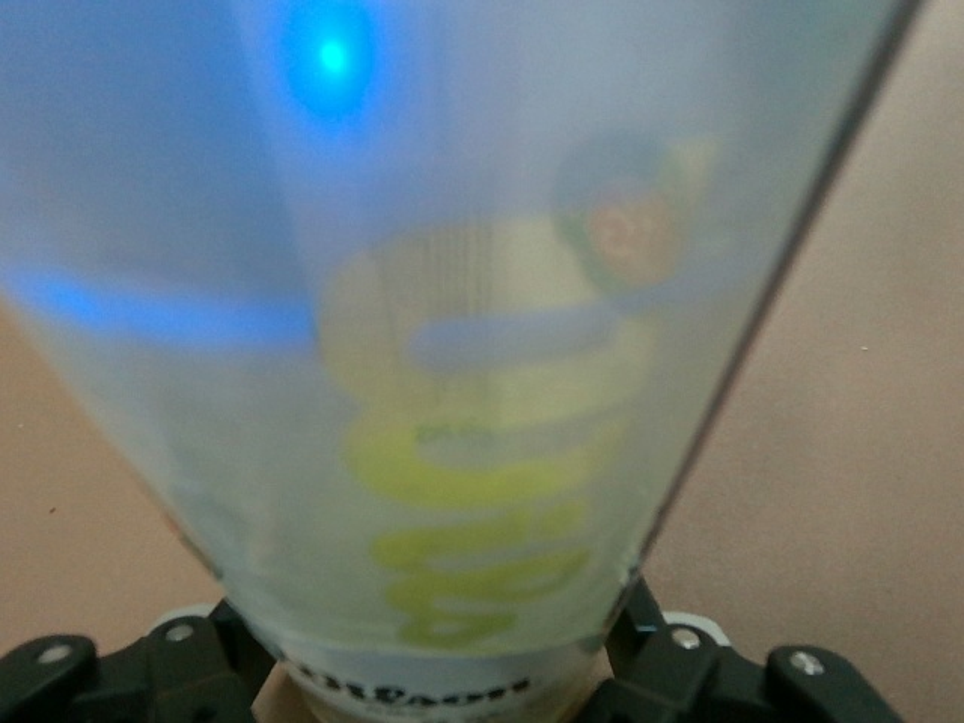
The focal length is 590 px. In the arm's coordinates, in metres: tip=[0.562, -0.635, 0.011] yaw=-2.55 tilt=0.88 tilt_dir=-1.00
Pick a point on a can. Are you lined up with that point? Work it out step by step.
Can: pixel (452, 348)
Going straight down, the gripper lands at: (450, 588)
Gap right in the image: about 0.000 m
Gap up in the image: about 0.045 m
Image right, in the arm's axes = (cos(yaw), sin(yaw)) = (cos(-2.55), sin(-2.55)) = (-0.830, -0.558)
Image up, in the arm's axes = (-sin(yaw), cos(yaw)) = (0.558, -0.830)
Move = gap right * image right + gap up * image up = 0.000 * (-0.830, -0.558) + 0.045 * (0.558, -0.830) = (0.025, -0.037) m
New position = tip + move = (0.562, -0.635) + (0.025, -0.037) = (0.587, -0.672) m
Distance to move = sqrt(0.025^2 + (-0.037)^2) = 0.045 m
Lined up (within 0.02 m)? 0.045 >= 0.02, so no
